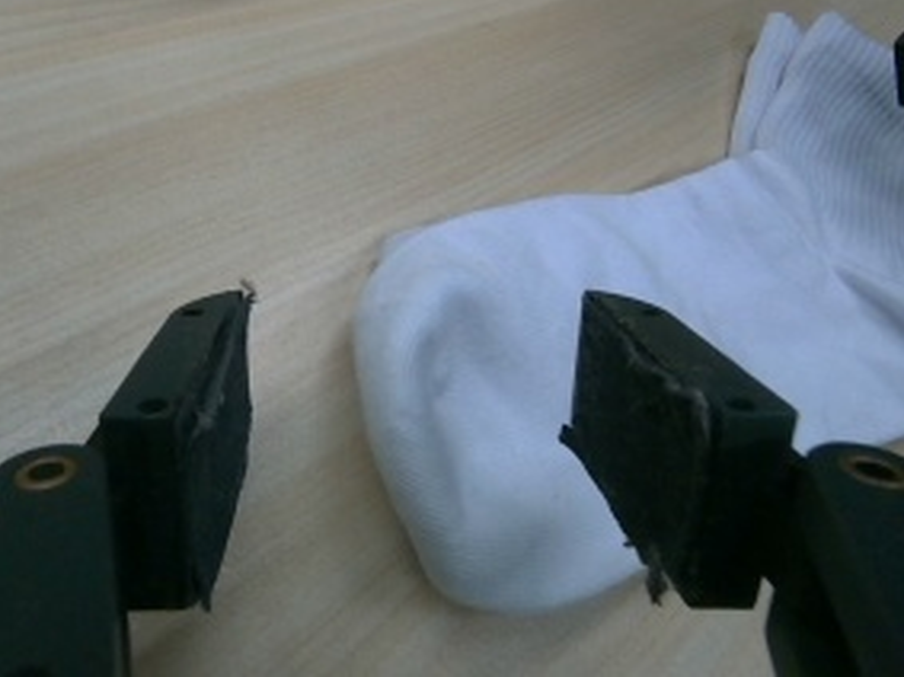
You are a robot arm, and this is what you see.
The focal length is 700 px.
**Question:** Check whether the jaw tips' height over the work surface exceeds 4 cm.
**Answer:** no

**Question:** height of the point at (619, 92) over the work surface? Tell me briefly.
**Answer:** It's 0.0 cm up.

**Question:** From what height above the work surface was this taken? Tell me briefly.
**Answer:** The camera is at 11.7 cm.

